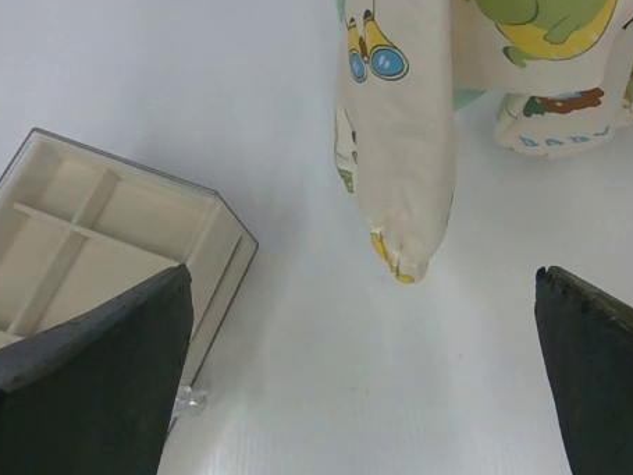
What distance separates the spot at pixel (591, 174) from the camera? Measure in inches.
17.0 in
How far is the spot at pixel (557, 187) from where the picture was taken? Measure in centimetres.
43.3 cm
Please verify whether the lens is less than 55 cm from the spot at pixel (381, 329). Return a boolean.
true
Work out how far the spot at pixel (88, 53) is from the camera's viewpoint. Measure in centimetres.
53.4 cm
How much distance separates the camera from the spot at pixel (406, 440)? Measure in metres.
0.397 m
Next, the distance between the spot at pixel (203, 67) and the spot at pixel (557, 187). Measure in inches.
12.0 in
